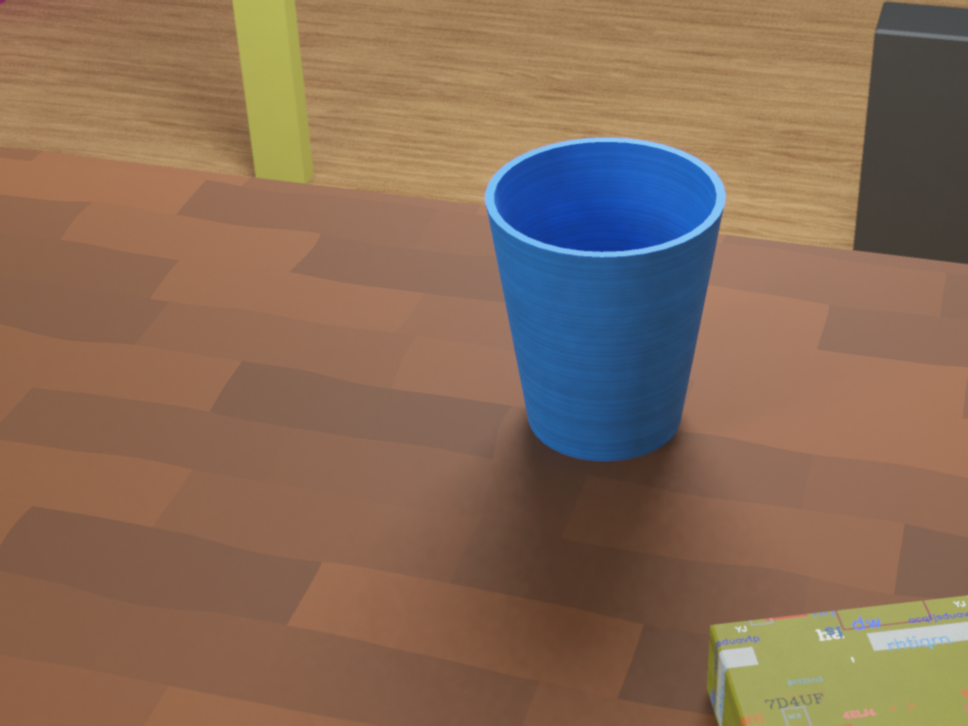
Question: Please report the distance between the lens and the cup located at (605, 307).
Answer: 22.8 in.

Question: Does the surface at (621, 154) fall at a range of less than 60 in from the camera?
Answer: Yep.

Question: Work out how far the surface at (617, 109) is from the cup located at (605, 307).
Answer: 93.2 in.

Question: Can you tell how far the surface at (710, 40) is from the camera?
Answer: 122.6 in.

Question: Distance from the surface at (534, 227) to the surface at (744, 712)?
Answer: 8.6 in.

